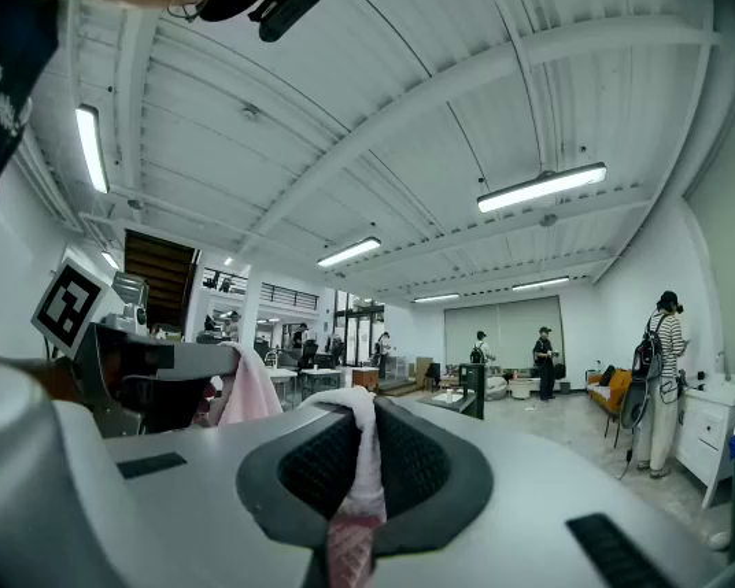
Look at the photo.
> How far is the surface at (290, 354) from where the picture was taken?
4.59 m.
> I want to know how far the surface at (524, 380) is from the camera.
4.25 m.
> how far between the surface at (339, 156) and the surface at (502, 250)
3.02 m.
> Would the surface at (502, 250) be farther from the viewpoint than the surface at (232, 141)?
Yes.
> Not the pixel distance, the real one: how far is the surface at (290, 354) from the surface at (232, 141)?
4.23 m.
